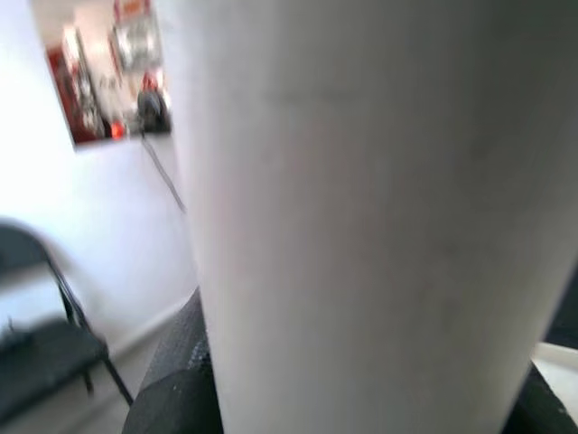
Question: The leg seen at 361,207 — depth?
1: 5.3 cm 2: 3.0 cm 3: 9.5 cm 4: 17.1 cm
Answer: 1

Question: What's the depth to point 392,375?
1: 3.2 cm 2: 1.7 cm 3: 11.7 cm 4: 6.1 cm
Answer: 4

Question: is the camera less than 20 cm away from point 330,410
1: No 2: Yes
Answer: 2

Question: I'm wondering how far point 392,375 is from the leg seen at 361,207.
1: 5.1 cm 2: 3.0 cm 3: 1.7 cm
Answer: 2

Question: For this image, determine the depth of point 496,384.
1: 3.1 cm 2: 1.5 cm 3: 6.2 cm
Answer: 3

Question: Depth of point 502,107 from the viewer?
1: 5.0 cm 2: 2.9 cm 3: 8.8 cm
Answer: 1

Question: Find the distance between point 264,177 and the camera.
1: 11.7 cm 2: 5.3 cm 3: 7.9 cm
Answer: 2

